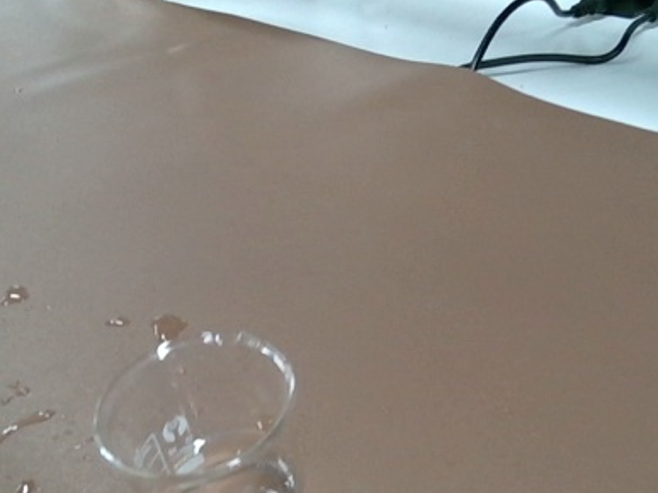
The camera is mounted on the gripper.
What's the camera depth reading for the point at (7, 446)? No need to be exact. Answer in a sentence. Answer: Seen from the camera, the point at (7, 446) lies at a depth of 9 inches.
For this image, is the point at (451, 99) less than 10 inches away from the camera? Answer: no
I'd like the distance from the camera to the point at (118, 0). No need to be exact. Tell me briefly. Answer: The point at (118, 0) is at a depth of 31 inches.
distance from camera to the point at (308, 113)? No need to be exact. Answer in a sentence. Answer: The distance between the lens and the point at (308, 113) is 18 inches.
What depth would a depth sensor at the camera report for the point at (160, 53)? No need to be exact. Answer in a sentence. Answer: The point at (160, 53) lies at roughly 24 inches from the camera.
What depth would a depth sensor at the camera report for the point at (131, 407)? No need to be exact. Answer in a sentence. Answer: Looking through the camera, the point at (131, 407) is about 8 inches away.
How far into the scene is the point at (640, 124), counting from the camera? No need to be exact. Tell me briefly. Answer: The scene depth at the point at (640, 124) is 17 inches.
